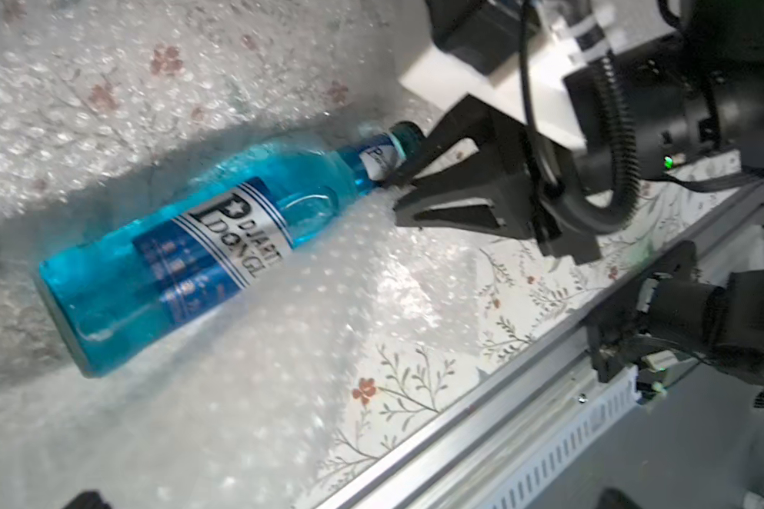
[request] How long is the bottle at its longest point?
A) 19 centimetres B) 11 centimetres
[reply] A
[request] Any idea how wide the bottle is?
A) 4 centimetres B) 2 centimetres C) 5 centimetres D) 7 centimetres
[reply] C
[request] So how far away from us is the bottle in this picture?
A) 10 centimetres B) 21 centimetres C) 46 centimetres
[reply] B
